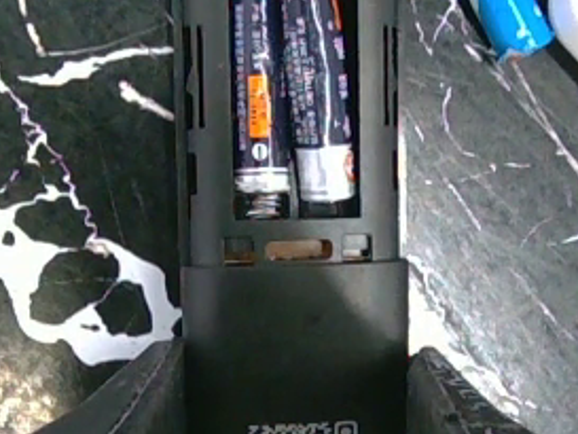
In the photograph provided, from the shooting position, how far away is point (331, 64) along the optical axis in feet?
0.445

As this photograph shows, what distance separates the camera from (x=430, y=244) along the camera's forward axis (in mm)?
157

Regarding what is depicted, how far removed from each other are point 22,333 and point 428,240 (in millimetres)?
77

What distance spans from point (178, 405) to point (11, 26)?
0.236 feet

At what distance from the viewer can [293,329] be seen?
5.25 inches

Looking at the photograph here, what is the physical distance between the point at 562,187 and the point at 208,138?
0.071 m

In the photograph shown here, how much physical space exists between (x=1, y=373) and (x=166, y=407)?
0.041 meters

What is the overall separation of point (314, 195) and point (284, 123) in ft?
0.043

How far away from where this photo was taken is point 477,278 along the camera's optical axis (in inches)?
6.24

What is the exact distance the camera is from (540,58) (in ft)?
0.521

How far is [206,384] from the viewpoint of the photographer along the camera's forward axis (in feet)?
0.439

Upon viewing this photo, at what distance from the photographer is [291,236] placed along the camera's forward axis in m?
0.136

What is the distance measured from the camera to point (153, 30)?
15.0cm

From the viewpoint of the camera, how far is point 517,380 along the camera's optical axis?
0.160m

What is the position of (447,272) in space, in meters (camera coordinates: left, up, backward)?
(-0.030, -0.011, -0.158)

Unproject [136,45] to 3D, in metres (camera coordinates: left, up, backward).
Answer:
(0.027, 0.030, -0.149)

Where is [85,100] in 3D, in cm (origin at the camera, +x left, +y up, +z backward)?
(3.6, 2.1, -14.9)

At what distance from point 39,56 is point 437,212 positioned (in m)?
0.078
